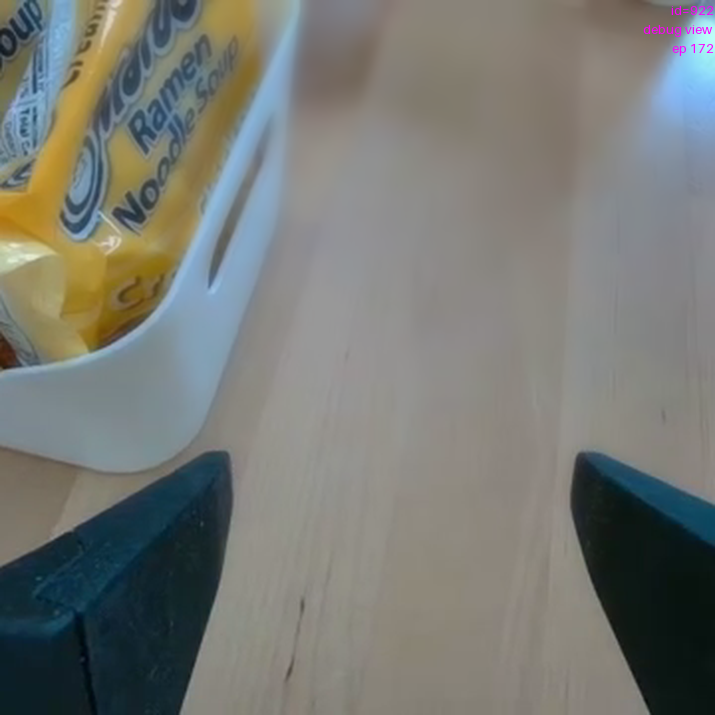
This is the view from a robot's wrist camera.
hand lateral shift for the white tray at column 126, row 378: 5.7 centimetres left
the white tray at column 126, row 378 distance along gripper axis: 3.4 centimetres
